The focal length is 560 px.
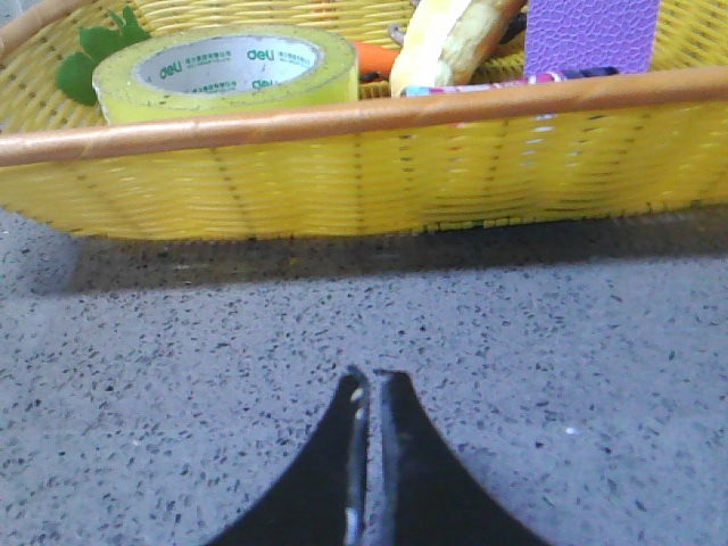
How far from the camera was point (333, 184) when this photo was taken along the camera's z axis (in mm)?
191

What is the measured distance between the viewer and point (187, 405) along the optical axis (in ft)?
0.556

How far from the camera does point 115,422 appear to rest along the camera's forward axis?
16.6 centimetres

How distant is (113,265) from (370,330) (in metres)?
0.111

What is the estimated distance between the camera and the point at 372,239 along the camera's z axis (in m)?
0.233

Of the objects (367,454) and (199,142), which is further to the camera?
(199,142)

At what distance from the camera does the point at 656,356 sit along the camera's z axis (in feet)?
0.584

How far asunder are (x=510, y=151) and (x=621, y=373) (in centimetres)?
7.8

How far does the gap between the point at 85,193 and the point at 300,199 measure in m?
0.071

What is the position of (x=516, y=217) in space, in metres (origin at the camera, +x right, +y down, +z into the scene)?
(0.058, -0.017, 0.219)

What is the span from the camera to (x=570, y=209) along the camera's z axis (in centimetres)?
21.7

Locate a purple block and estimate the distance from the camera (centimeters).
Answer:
(592, 34), 27.6 centimeters

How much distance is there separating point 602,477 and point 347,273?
0.111 metres

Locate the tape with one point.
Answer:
(229, 71)

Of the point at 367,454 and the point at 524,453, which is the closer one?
the point at 367,454

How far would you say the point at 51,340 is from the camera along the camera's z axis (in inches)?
7.58

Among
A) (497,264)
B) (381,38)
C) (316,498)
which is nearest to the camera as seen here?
(316,498)

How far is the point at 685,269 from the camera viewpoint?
0.688 feet

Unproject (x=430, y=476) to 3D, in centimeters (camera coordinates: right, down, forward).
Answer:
(0.9, 3.0, 7.7)
